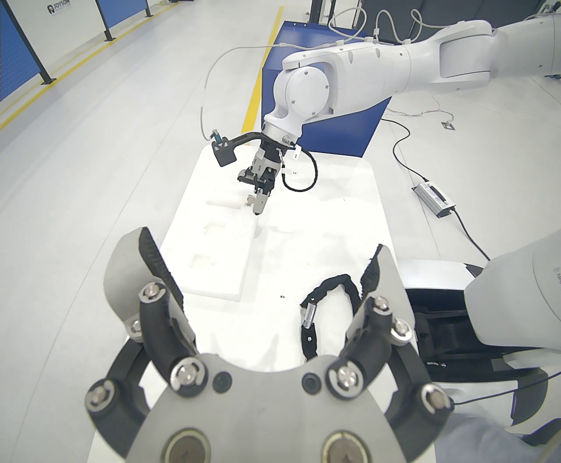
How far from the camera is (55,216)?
126.1cm

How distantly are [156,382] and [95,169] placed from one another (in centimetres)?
173.1

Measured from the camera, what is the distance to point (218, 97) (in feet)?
6.857

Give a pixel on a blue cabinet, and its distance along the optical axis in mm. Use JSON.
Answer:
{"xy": [333, 131], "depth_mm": 739}

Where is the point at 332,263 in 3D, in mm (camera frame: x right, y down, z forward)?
(160, 68, 522)

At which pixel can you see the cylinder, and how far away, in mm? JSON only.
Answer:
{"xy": [310, 314], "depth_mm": 416}

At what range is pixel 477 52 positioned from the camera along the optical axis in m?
0.291

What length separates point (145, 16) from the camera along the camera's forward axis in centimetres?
372.9

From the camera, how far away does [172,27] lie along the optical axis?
10.838 feet

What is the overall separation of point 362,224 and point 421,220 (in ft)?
3.744

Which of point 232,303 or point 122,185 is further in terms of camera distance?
point 122,185

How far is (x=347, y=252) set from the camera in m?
0.542

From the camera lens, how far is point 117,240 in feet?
3.906

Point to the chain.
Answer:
(326, 287)

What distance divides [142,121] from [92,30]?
2633 millimetres

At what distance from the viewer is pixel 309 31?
3.067ft

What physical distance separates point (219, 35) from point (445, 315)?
4360 mm

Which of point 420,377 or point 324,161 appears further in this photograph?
point 324,161

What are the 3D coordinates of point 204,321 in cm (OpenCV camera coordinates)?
(-13.3, 17.7, 43.0)

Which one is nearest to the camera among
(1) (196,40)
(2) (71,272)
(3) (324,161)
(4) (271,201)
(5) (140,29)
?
(4) (271,201)
